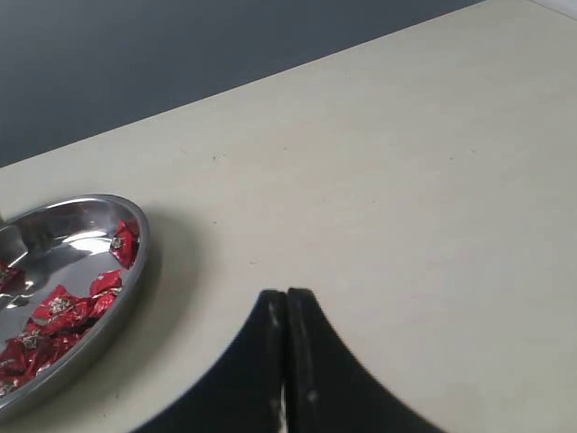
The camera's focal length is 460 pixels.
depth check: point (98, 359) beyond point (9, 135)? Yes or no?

No

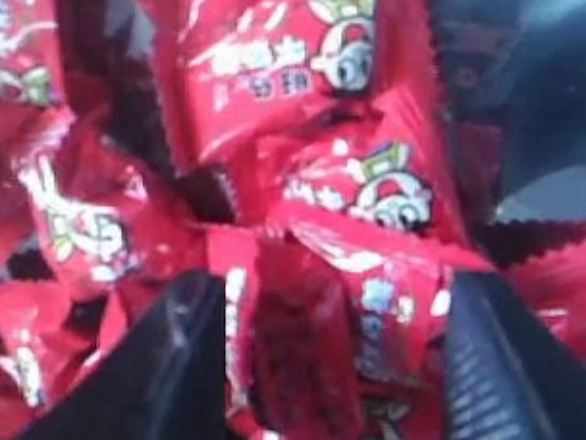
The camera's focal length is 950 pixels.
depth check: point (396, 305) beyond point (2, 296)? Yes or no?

No

